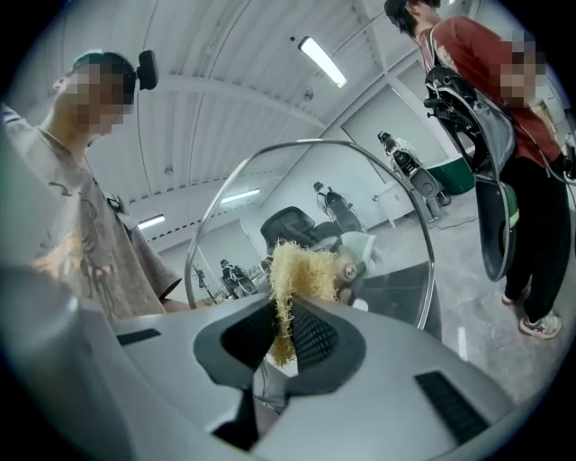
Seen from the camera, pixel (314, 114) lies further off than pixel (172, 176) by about 2 ft.
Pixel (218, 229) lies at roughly 15 ft from the camera.
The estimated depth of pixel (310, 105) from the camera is 7 ft.
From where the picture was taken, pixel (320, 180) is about 12 ft away.
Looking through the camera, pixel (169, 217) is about 9 ft away.
